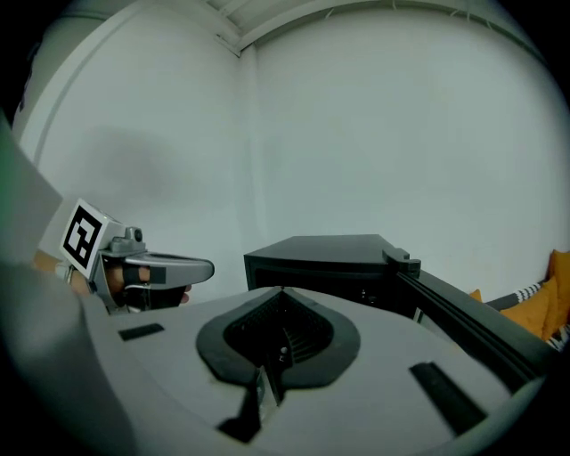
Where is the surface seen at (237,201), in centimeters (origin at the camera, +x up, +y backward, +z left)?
(13.2, -74.6, 27.4)

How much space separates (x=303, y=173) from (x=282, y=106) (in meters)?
0.43

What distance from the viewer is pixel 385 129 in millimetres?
412

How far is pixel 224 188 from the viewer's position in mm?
699

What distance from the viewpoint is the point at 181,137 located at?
46.9 cm

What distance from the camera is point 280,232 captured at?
2.268 ft

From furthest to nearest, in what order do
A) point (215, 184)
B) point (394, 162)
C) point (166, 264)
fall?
point (215, 184) > point (394, 162) > point (166, 264)

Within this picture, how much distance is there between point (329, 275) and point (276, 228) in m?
0.47

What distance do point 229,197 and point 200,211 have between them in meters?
0.19

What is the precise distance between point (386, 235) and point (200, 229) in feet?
2.67

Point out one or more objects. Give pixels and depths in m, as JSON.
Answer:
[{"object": "fridge", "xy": [329, 259], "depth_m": 0.263}]

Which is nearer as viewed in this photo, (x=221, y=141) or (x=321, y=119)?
(x=321, y=119)

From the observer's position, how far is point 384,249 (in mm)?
238

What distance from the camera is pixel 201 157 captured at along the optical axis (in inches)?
22.53

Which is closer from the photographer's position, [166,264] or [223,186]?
[166,264]

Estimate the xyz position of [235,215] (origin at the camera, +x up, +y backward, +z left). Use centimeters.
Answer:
(5.5, -75.5, 28.6)

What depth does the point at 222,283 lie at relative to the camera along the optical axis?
0.64 metres

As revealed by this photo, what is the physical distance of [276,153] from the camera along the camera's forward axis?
0.66 m
